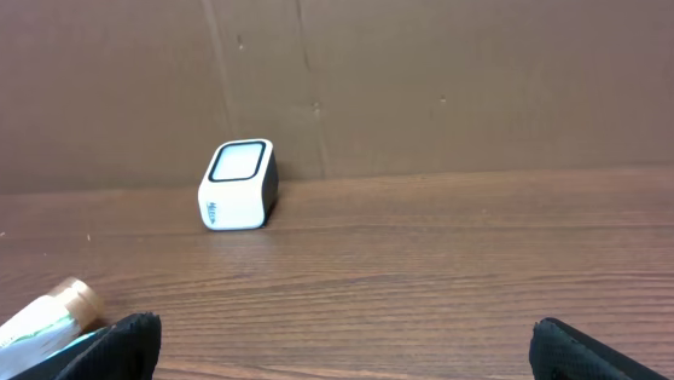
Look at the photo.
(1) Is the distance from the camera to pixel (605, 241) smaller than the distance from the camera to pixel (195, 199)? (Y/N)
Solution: Y.
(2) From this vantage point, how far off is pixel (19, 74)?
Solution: Approx. 27.4 inches.
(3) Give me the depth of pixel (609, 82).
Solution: Approx. 20.7 inches.
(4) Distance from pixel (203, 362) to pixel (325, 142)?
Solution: Approx. 15.4 inches.
